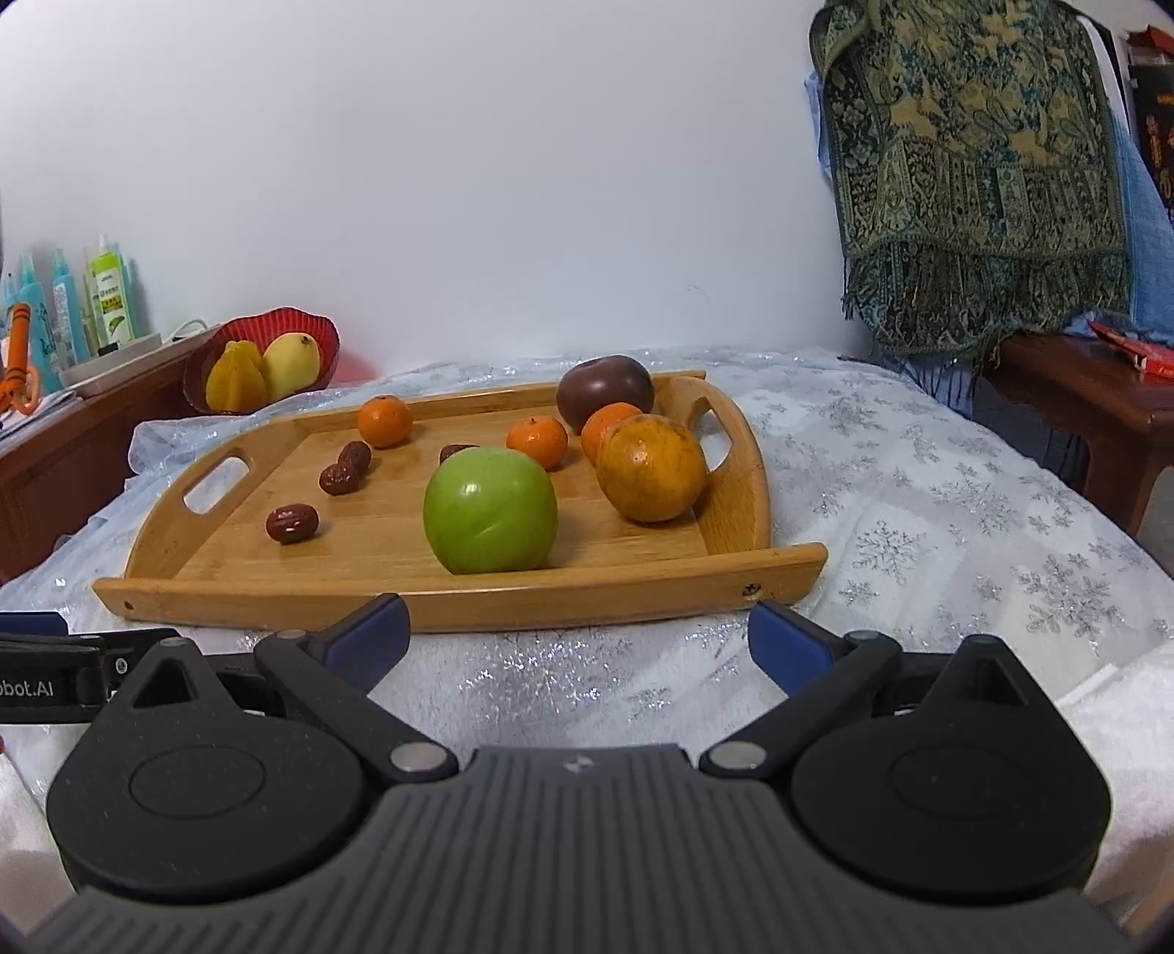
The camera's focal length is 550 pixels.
Operator: Pretend the robot grabs the patterned cloth at (969,177) and brings it to the red bowl at (261,360). Does the gripper carry it left or right in the frame?
Robot: Left
Operator: Does the width of the green apple fall short of 5 inches? Answer yes or no.
Robot: Yes
Operator: Which side of the red bowl at (261,360) is the wooden tray at (456,595) on in the image, left or right?
Robot: Right
Operator: Looking at this image, is the red bowl at (261,360) placed to the right or the left of the green apple?
Robot: Left
Operator: Look at the red bowl at (261,360): is the dark purple fruit at (604,384) to its left or its right in the photo?
Robot: Right
Operator: Relative to the photo, should the red bowl at (261,360) be pushed down or up so it arrives at the wooden tray at (456,595)?
Robot: Down
Operator: Is the patterned cloth at (969,177) a place that the green apple reaches by moving closer to the camera or farther from the camera?
Robot: Farther
